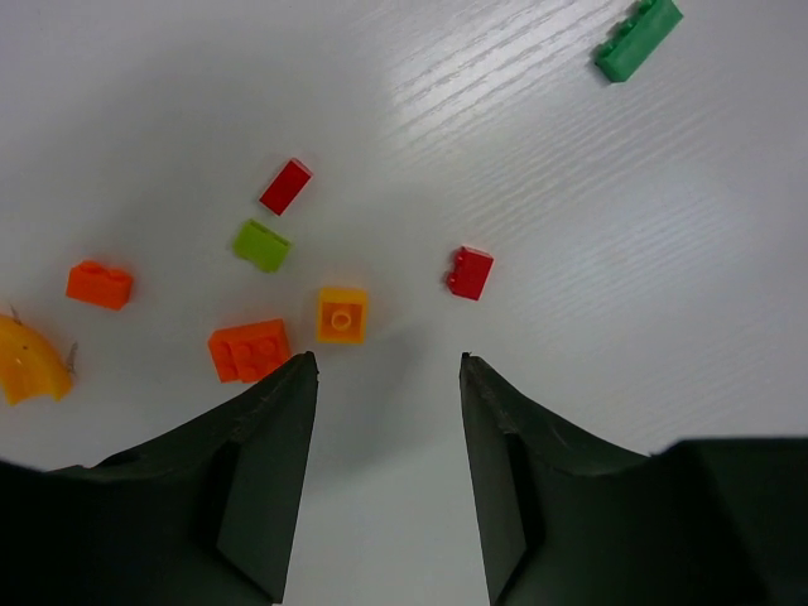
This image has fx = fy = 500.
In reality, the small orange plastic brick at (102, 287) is 0.5 in wide.
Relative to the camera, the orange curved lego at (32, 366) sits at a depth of 6.3 in.
